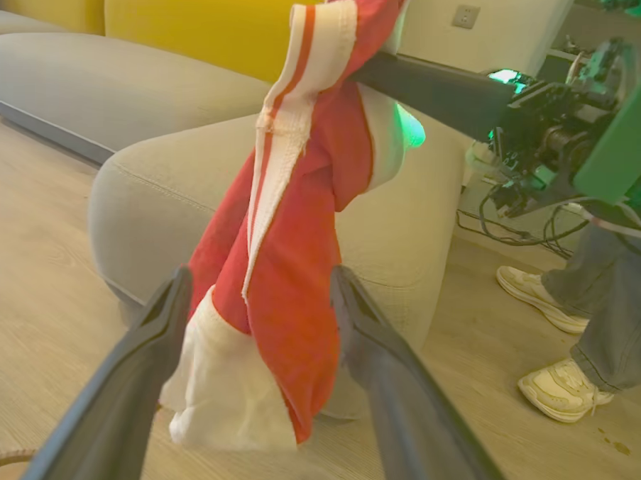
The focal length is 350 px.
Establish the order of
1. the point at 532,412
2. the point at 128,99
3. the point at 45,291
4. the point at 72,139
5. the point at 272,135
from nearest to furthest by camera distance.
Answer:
the point at 272,135 → the point at 45,291 → the point at 532,412 → the point at 128,99 → the point at 72,139

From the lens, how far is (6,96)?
116.4cm

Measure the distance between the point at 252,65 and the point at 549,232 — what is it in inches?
56.96

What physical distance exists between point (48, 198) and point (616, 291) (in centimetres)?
143.2

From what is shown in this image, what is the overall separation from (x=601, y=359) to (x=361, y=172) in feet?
2.830

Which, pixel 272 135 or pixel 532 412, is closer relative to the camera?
pixel 272 135

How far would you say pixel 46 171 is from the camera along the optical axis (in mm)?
1048

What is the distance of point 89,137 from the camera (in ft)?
3.519

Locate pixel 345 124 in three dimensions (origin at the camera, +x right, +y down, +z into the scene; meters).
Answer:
(0.012, -0.057, 0.173)

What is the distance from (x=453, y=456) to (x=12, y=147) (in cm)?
162.2

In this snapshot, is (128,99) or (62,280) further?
(128,99)

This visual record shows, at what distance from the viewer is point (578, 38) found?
1394 mm

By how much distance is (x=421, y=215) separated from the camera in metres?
0.566

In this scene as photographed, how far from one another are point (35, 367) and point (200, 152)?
47.8 centimetres

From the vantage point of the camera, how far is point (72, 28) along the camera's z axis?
5.198 ft

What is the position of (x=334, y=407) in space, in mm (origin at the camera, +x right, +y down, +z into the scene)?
(19, 241, 508)

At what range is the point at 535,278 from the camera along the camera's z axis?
1165mm

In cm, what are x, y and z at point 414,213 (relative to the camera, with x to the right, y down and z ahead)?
(14.1, -4.2, 55.9)

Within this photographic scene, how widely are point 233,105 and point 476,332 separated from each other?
3.024 ft

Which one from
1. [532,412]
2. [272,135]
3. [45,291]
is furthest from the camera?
[532,412]

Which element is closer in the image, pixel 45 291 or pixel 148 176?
pixel 148 176

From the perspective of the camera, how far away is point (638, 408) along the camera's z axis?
0.890 metres

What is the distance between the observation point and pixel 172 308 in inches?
3.39
